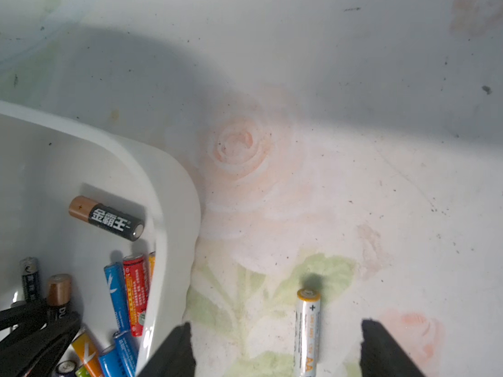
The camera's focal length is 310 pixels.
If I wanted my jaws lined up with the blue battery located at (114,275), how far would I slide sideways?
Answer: 10.5 cm left.
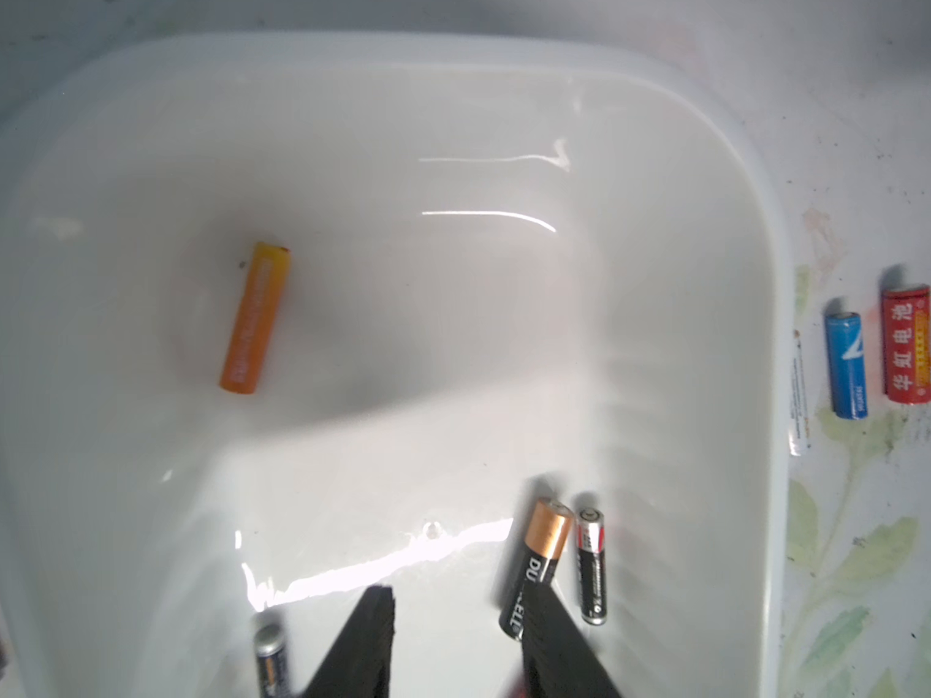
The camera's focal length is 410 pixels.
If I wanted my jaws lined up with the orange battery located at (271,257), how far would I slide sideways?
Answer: 5.7 cm left.
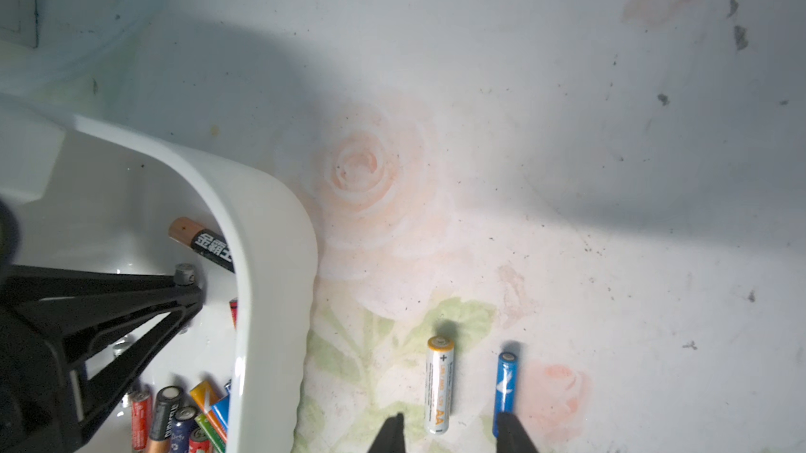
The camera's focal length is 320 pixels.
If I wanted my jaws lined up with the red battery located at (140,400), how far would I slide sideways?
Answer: 21.1 cm left.
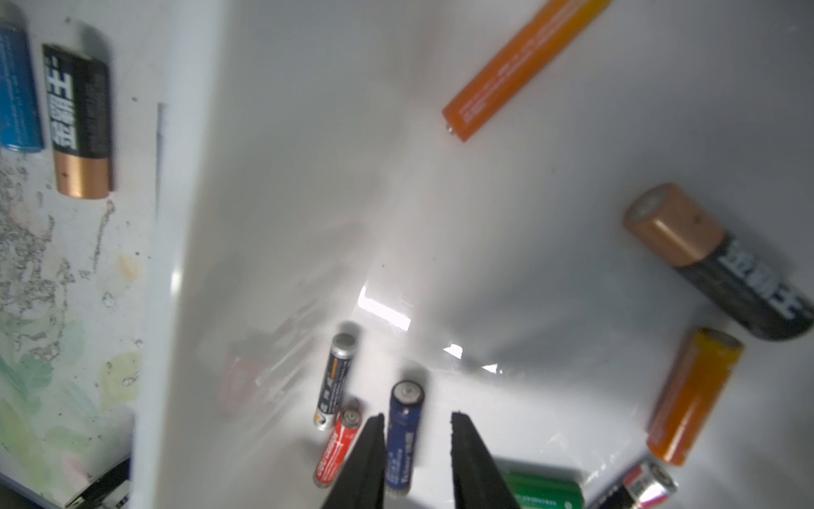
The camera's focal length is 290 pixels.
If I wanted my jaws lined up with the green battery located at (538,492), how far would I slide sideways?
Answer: 5.1 cm right.
